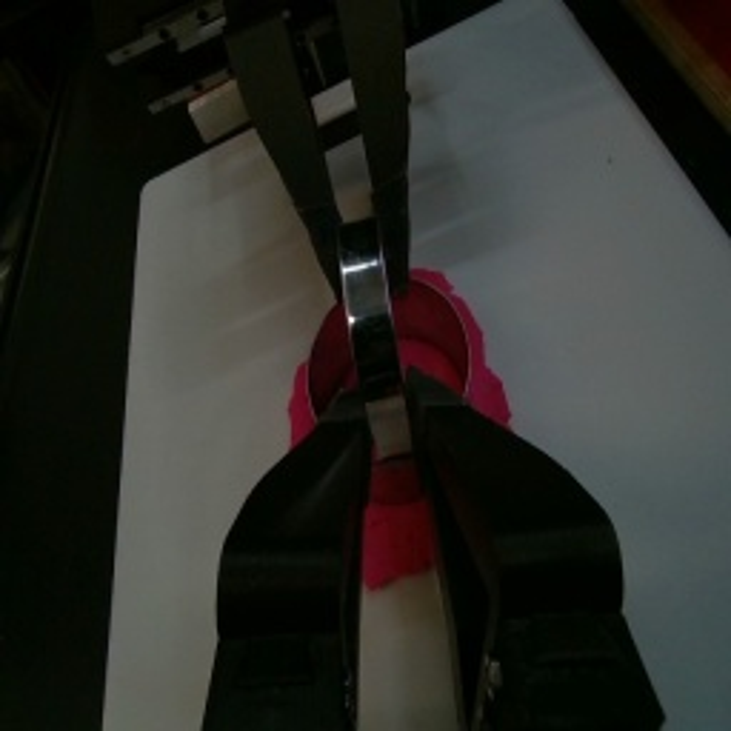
How far away from the viewer does point <498, 486> sit? A rough figure will do. 9 centimetres from the camera.
Check: point <563, 666> nearer than 8 centimetres to camera? Answer yes or no. Yes.
Compared with point <558, 67>, is point <264, 649> farther from the camera? Answer yes or no. No.
